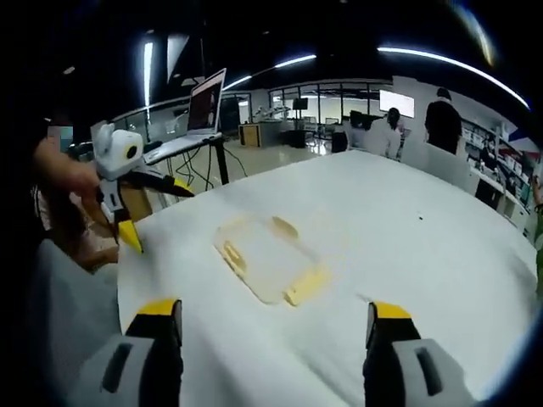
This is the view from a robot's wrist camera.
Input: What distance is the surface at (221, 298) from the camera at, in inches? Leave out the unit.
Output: 8.2
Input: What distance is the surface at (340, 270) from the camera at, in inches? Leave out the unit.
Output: 9.3
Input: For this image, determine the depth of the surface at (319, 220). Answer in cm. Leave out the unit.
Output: 34.4
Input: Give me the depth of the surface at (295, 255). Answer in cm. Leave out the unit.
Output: 26.9
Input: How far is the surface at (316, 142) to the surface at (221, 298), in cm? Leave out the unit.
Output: 486.1
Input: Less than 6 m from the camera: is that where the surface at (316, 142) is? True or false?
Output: true
